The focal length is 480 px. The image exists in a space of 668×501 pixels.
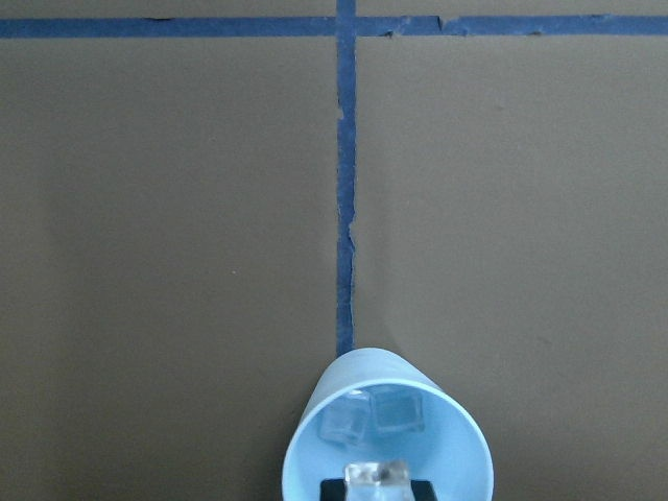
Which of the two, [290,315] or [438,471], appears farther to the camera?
[290,315]

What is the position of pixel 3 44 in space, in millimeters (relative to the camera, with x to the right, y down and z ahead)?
(-170, -105, 246)

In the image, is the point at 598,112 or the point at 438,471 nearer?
the point at 438,471

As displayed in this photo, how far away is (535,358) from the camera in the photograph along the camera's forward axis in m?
0.257

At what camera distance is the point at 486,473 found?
6.94 inches

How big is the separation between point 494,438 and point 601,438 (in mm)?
58

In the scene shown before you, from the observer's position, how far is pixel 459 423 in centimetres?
19.9

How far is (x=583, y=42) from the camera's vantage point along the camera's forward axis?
0.811 ft

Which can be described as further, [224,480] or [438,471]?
[224,480]

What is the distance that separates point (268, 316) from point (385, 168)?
9.9 cm

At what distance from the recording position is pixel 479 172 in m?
0.251

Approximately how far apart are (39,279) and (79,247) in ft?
0.090

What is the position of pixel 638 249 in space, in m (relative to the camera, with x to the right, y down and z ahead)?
(0.160, 0.001, 0.254)

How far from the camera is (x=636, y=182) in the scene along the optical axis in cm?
25.2

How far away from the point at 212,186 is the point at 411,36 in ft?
0.420

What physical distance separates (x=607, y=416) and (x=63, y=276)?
0.300 meters

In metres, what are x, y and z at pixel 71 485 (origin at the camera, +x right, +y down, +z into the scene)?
(-0.143, 0.128, 0.260)

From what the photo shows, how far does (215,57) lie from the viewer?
0.247 m

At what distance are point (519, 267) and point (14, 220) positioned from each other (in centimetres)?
26.6

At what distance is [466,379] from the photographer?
0.258 metres

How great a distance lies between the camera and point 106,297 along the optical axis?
0.254m
